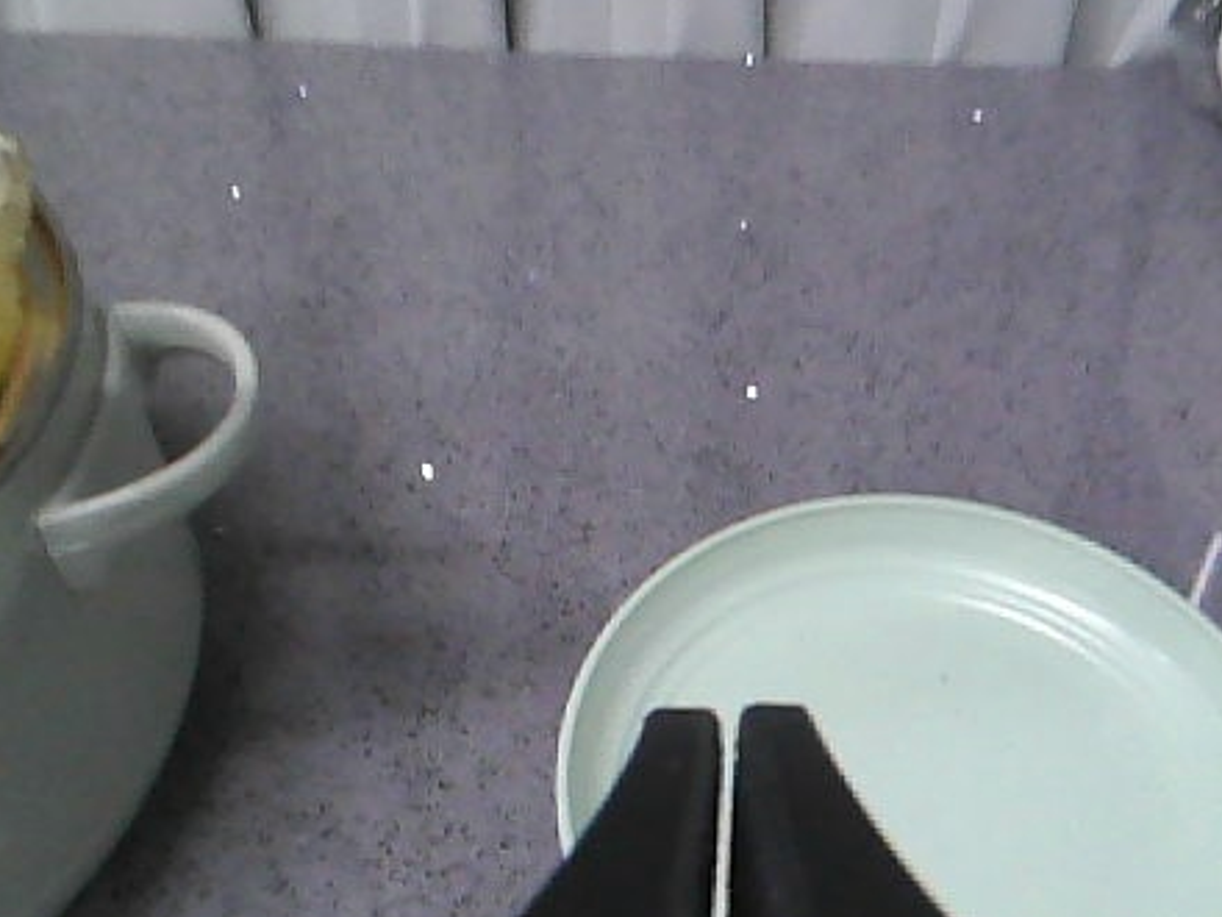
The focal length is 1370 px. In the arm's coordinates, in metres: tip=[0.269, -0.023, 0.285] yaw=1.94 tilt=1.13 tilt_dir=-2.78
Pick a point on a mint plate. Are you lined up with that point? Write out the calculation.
Mint plate: at (1040, 729)
Going straight down, the gripper lands: below the picture
Gap right in the picture ≈ 0.100 m
Gap up in the picture ≈ 0.156 m
Picture right, in the arm's axes = (cos(yaw), sin(yaw)) = (cos(1.94), sin(1.94)) = (-0.361, 0.933)
Picture up, in the arm's axes = (-sin(yaw), cos(yaw)) = (-0.933, -0.361)
Move = gap right × picture right + gap up × picture up = 0.100 × (-0.361, 0.933) + 0.156 × (-0.933, -0.361) = (-0.182, 0.037) m
Goal = tip + move = (0.269, -0.023) + (-0.182, 0.037) = (0.087, 0.014) m
Distance to move = √((-0.182)² + 0.037²) = 0.186 m
Lined up (within 0.02 m)? 0.186 ≥ 0.02, so no
